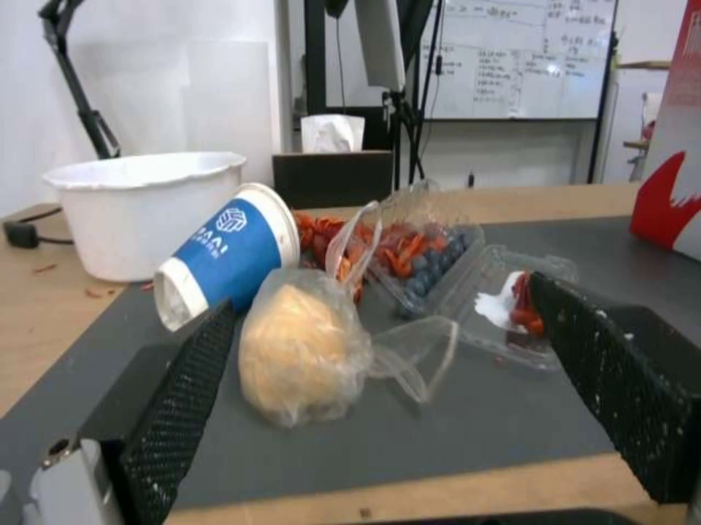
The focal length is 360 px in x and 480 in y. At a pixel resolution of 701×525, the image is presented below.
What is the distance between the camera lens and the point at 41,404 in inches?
9.77

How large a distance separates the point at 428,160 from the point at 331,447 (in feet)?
8.79

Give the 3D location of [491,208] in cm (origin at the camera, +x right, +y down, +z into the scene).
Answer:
(27.8, -8.3, 68.8)

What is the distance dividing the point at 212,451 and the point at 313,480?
0.211ft

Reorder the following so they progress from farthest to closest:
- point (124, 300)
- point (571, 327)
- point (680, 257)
1. point (680, 257)
2. point (124, 300)
3. point (571, 327)

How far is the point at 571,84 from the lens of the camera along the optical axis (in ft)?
8.30

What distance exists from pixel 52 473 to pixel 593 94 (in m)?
3.26

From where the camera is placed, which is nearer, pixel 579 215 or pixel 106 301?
pixel 106 301

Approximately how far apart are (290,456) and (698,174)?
554 mm

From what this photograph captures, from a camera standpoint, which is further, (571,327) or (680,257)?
(680,257)

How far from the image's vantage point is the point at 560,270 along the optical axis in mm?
411

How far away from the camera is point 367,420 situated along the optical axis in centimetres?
23.4

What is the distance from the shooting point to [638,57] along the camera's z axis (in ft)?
8.49

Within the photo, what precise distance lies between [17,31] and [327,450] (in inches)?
32.59

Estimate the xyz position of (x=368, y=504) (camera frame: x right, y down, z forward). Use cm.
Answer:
(1.0, 9.4, 18.5)

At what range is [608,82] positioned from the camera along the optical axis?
257.0cm

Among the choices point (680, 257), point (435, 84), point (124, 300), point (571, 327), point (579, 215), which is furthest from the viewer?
point (435, 84)

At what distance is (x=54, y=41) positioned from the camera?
0.58m

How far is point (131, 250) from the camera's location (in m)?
0.39

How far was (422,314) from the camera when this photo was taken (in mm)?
319

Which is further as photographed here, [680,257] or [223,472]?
[680,257]

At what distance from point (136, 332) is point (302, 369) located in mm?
195

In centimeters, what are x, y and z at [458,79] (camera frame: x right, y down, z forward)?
(74.9, -95.2, 241.7)
